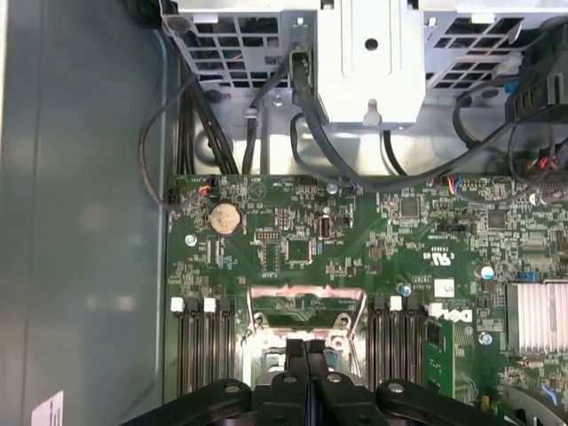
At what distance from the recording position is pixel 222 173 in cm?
24.9

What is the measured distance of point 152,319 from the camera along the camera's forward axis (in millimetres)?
218

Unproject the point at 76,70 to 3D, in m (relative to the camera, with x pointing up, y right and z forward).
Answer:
(0.059, -0.082, 0.139)

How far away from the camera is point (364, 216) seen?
0.770ft

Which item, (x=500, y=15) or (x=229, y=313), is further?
(x=229, y=313)

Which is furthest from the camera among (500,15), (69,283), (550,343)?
(550,343)

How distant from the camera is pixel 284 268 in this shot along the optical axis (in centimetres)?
23.4

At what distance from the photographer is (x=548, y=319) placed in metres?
0.221

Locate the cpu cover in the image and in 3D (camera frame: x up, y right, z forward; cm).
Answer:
(307,295), at (-5.2, 1.7, 23.2)

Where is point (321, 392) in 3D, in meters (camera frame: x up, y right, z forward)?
(-0.054, 0.012, 0.107)

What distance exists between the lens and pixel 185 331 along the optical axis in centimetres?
22.8

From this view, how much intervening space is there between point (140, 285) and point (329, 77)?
151mm

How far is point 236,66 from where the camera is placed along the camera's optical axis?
0.216m

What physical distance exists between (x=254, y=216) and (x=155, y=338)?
0.331 feet

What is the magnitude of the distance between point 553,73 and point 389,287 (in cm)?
14.4

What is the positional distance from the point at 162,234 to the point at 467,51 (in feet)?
0.700

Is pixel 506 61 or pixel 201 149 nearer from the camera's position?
pixel 506 61

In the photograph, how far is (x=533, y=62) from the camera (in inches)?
7.12
